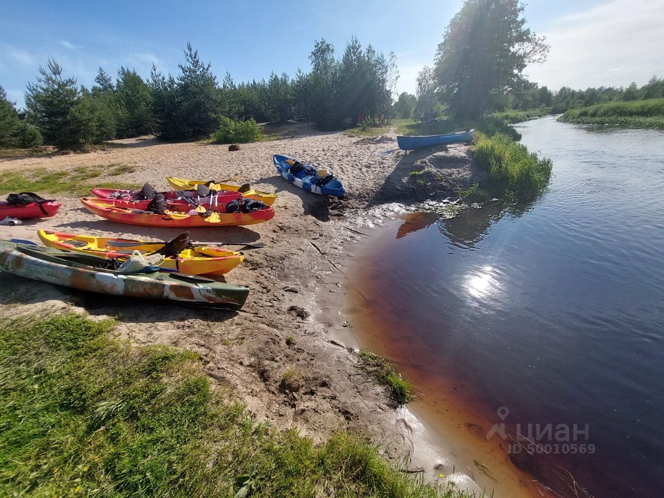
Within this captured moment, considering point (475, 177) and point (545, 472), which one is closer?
point (545, 472)

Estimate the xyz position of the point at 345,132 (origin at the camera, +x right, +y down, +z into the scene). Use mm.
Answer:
(1280, -11323, 27062)

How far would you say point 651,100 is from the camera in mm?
36094

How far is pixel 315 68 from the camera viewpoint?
34625 mm

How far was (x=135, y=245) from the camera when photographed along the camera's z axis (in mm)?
6043

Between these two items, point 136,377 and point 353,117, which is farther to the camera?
point 353,117

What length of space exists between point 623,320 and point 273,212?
8166mm

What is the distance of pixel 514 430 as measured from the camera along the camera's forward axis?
3859 mm

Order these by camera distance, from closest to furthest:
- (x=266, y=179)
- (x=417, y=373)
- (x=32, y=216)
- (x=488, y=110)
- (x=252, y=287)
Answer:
(x=417, y=373) → (x=252, y=287) → (x=32, y=216) → (x=266, y=179) → (x=488, y=110)

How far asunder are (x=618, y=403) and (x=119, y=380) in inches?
267

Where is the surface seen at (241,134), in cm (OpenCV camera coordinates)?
(-713, -906, 2214)

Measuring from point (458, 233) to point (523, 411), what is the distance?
6.58 meters

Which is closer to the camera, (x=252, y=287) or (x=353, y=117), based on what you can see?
(x=252, y=287)

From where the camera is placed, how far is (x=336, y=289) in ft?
21.8

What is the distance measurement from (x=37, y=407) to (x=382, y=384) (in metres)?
4.01

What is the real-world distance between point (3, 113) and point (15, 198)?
1737cm

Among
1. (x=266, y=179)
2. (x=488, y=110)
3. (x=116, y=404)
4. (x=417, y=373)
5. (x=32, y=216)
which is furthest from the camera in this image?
(x=488, y=110)

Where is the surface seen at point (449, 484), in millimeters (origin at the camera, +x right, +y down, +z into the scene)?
(1301, 2611, 3096)

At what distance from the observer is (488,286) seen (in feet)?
22.1

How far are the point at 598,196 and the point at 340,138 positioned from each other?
647 inches

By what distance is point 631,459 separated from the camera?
352 centimetres

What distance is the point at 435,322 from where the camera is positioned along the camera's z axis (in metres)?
5.67

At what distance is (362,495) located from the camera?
2.61 m
